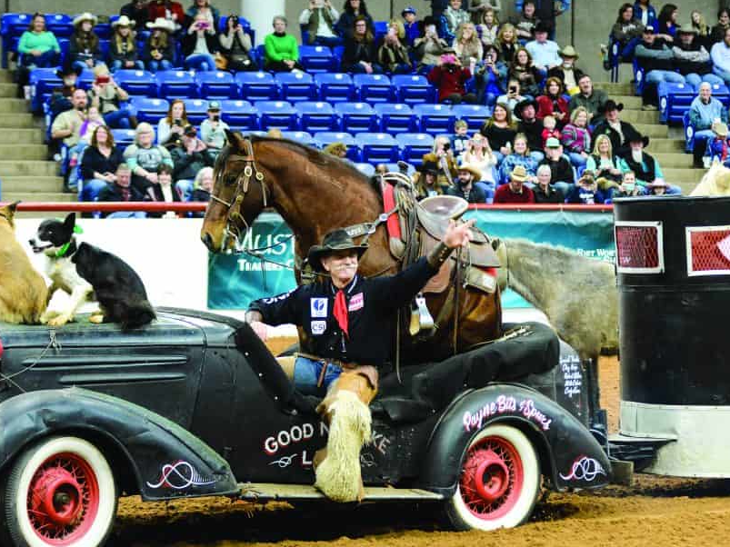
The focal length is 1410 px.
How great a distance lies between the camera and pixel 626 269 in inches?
343

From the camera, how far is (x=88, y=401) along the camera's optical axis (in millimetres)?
6514

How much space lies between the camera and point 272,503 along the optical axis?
855 cm

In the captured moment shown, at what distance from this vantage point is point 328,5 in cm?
2299

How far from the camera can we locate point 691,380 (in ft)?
27.5

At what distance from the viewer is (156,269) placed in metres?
14.5

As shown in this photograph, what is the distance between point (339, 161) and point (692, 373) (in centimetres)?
249

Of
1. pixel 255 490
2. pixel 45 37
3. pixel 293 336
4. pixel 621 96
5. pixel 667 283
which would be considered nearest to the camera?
pixel 255 490

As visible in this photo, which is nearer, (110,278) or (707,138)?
(110,278)

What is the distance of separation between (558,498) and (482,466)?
1301 mm

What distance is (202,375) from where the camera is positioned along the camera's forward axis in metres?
6.96

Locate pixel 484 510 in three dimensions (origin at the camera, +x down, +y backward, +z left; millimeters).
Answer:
(1267, -7550, -637)

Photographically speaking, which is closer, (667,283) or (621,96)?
(667,283)

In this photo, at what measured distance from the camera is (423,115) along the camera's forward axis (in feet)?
69.5

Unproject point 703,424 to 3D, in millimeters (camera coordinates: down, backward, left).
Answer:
(895, -8313, -2000)

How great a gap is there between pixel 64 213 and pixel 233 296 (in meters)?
2.18

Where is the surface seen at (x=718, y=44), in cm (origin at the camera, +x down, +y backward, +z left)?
(-403, -2479, -624)

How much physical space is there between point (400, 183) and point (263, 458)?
2.30m

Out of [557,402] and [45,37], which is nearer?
[557,402]

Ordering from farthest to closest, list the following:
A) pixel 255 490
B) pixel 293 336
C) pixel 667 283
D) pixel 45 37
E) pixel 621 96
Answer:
pixel 621 96, pixel 45 37, pixel 293 336, pixel 667 283, pixel 255 490

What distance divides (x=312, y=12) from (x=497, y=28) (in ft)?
10.6

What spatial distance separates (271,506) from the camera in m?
8.46

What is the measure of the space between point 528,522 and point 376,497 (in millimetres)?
1033
